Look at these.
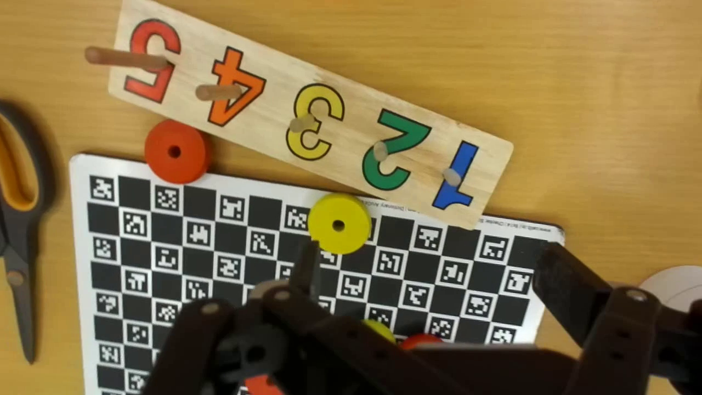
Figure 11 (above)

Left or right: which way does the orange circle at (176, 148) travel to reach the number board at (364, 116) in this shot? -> right
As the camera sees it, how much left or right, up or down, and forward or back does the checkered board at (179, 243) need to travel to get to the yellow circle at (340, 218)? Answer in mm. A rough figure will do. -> right by 101 / up by 16 / back by 21
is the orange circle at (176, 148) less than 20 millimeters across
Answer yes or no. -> no
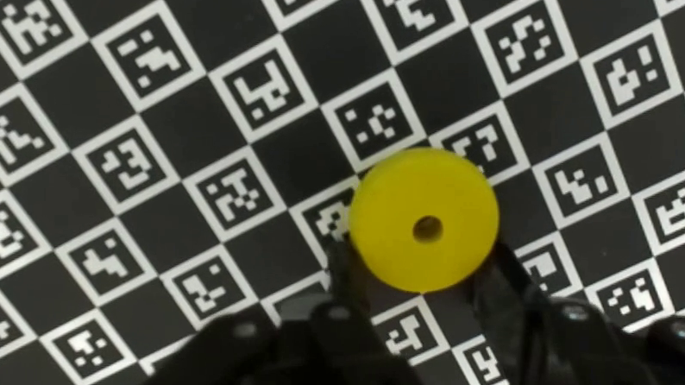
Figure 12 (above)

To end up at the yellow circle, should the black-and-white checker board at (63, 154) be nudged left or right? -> right
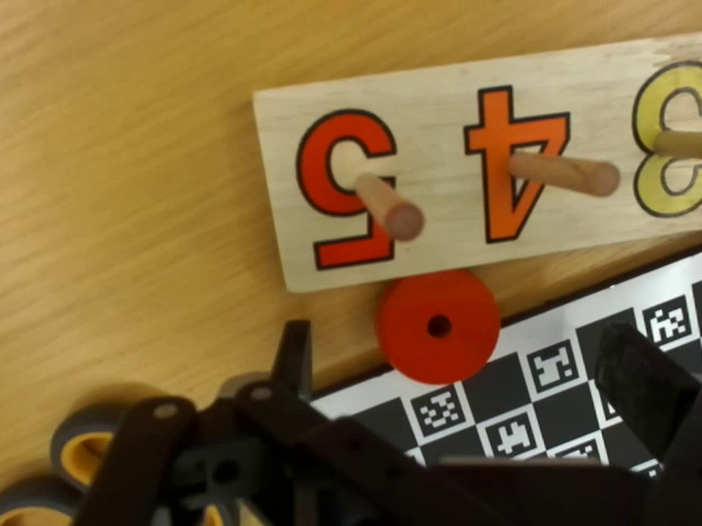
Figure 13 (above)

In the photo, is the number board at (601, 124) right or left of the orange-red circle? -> right
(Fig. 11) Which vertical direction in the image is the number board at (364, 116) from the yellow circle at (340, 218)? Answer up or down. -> up
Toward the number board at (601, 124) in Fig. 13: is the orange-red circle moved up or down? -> up
